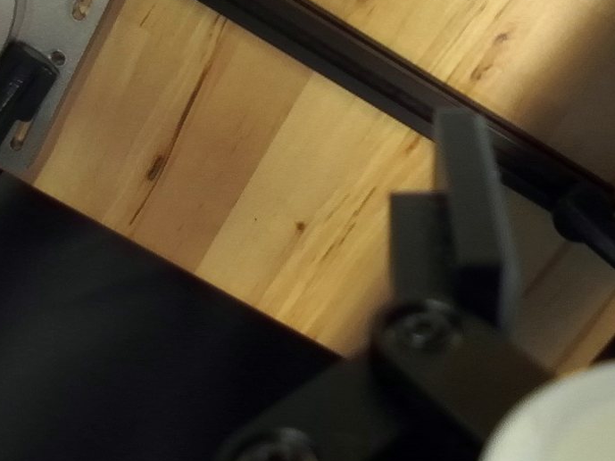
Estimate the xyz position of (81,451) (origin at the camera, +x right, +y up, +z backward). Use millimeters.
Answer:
(-103, -101, -450)

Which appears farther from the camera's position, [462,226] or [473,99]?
[473,99]

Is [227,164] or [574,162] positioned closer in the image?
[574,162]

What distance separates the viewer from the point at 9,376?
1.525 ft

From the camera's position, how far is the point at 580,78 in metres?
0.402

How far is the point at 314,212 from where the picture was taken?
0.453 metres

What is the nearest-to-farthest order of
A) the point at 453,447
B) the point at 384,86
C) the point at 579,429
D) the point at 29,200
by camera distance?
the point at 579,429
the point at 453,447
the point at 384,86
the point at 29,200

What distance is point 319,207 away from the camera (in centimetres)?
45.1

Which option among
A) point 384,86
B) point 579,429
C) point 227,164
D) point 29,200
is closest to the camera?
point 579,429

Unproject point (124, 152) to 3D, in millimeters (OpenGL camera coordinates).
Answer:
(-87, 38, -455)

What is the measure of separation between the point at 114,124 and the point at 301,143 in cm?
8.9

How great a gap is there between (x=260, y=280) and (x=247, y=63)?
112 millimetres

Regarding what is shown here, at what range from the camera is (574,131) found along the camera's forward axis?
1.355 ft

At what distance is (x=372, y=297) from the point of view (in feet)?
1.535

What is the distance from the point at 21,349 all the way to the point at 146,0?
18.1 cm

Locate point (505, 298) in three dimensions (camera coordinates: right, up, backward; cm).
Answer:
(2.3, -0.8, -11.0)

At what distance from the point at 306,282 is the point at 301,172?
0.059m

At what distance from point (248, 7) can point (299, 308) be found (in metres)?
0.159

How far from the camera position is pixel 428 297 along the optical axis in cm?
10.8

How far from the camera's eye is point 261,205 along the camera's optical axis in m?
0.456

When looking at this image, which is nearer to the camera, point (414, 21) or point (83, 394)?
point (414, 21)

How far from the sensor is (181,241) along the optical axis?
18.59 inches
